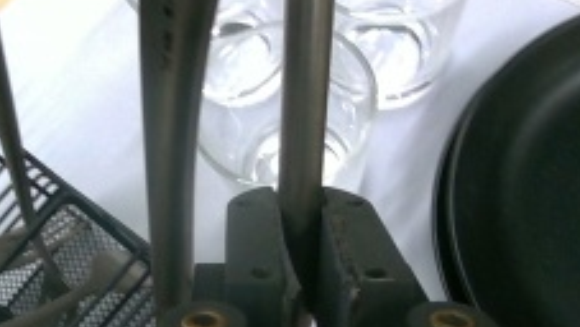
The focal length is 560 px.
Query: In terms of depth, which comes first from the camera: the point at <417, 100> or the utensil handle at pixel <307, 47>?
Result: Looks like the utensil handle at pixel <307, 47>.
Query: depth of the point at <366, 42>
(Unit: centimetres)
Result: Around 32 centimetres.
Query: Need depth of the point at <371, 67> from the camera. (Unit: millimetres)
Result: Close to 313 millimetres.
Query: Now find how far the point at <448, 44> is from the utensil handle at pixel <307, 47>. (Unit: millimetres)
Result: Somewhere around 238 millimetres.
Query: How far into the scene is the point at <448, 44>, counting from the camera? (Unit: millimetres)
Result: 316 millimetres, roughly.
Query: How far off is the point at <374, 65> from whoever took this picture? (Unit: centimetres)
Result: Depth: 31 centimetres.
